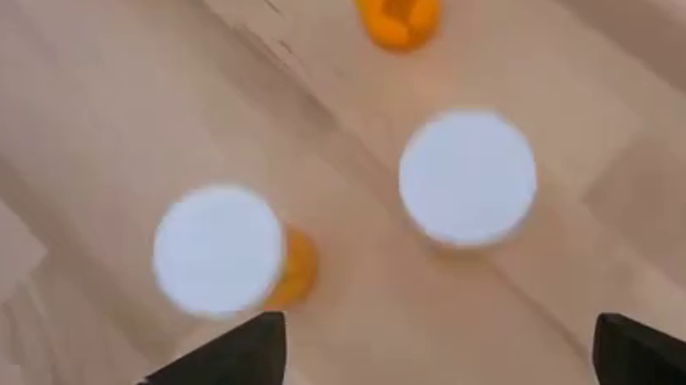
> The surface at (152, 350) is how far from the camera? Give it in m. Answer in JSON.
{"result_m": 0.251}
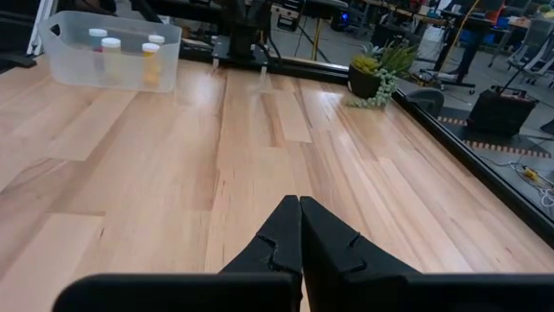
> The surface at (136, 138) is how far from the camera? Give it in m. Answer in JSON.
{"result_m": 0.372}
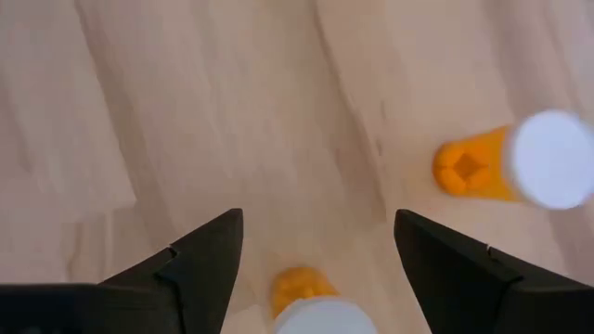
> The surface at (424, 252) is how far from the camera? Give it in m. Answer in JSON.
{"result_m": 0.087}
